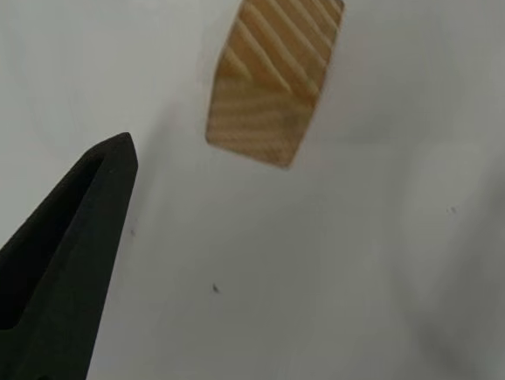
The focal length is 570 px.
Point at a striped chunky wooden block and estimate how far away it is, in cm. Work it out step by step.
Position in the image: (277, 52)
Edge pixels: (222, 52), (322, 86)
Size in pixels = √((322 - 222)² + (86 - 52)²) = 106 px
Actual size ≈ 2.5 cm
Distance from the camera = focal length · actual size / size in pixels = 570 · 2.5 / 106 = 13.4 cm
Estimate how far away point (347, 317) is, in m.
0.174
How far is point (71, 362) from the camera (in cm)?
8.3
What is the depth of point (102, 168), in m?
0.106
